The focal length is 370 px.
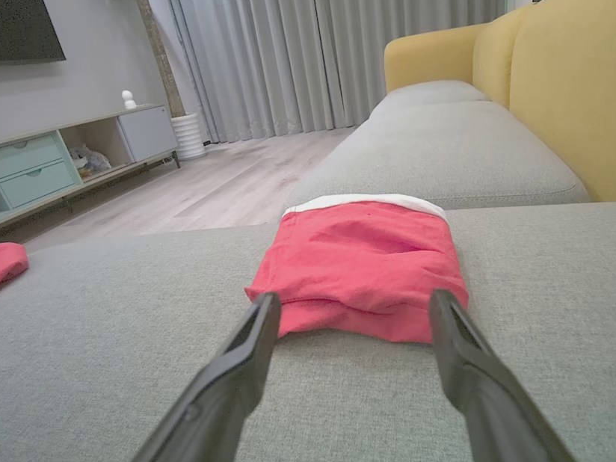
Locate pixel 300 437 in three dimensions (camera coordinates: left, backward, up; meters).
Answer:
(0.004, -0.191, -0.112)

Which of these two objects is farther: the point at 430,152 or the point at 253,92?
the point at 253,92

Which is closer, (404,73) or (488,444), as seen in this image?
(488,444)

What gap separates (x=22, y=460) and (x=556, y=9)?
127.9cm

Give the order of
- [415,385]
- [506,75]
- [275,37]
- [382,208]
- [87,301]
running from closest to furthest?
[415,385] < [382,208] < [87,301] < [506,75] < [275,37]

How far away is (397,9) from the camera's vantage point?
3246mm

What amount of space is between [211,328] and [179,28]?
4.238 m

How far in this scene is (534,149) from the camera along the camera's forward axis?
2.341 feet

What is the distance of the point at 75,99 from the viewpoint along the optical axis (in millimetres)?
2785

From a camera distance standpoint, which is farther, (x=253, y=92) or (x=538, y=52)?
(x=253, y=92)

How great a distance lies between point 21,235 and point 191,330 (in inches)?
95.04

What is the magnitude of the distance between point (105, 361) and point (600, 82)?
82.7 centimetres

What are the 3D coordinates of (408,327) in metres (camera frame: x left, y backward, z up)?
(-0.063, -0.221, -0.060)

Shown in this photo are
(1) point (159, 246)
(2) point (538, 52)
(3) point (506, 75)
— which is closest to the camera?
(1) point (159, 246)

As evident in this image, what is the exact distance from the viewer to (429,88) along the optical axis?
215.8cm

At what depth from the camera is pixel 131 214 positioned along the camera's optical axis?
7.146 ft

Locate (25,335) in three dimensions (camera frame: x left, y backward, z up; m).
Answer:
(0.259, -0.352, -0.096)

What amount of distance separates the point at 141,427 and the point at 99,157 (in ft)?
9.369

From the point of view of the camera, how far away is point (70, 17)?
110.27 inches

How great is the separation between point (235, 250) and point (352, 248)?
194 mm

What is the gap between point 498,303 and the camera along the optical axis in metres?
0.249

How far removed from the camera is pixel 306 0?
343.4cm

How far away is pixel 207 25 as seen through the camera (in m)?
3.774
